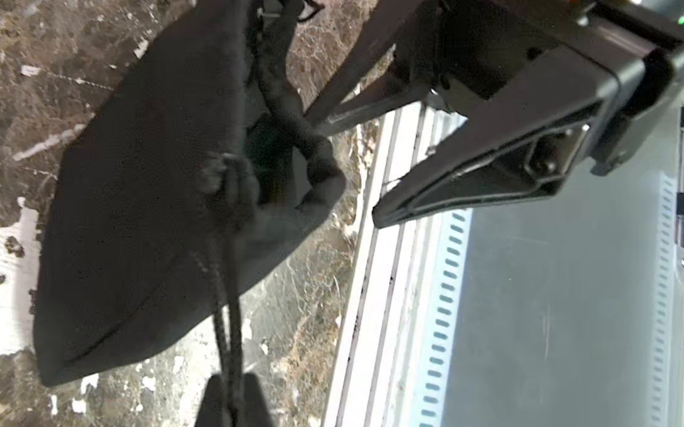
<question>Which is nearer to the camera, would you say: pixel <160, 368> or pixel <405, 46>?
A. pixel <405, 46> B. pixel <160, 368></question>
<answer>A</answer>
<question>So which is further, pixel <345, 416> or pixel <613, 405>?
A. pixel <345, 416> B. pixel <613, 405></question>
<answer>B</answer>
<question>Is pixel <4, 357> nearer the camera than pixel <660, 409>, or is it the reverse?
A. pixel <660, 409> B. pixel <4, 357></question>
<answer>B</answer>
<question>distance camera pixel <401, 41>
A. 6.6 cm B. 19.5 cm C. 11.3 cm D. 3.8 cm</question>
<answer>B</answer>
<question>Between pixel <4, 357> and pixel <401, 41>, how far is it?
A. 29.1 cm B. 58.2 cm</question>
<answer>A</answer>
<question>dist pixel <660, 409> to pixel <613, 405>?
A. 3.3 cm B. 17.3 cm C. 10.0 cm D. 5.7 cm</question>
<answer>C</answer>
